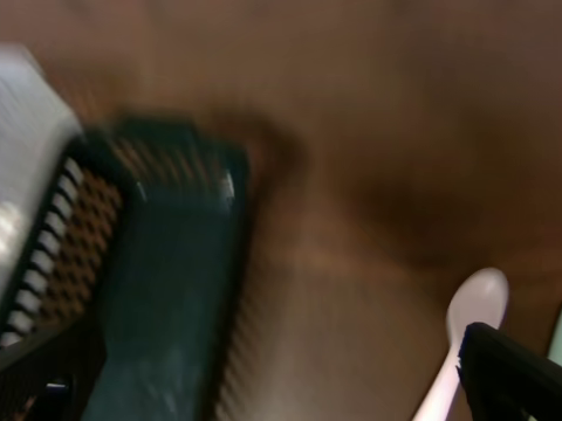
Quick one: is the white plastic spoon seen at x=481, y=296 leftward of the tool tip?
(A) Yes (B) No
B
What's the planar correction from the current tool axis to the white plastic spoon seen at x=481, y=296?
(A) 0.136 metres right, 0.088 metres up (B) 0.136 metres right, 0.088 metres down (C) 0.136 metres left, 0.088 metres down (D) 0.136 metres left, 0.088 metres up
B
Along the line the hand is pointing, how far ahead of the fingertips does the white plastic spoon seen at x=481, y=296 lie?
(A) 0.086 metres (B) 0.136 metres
B
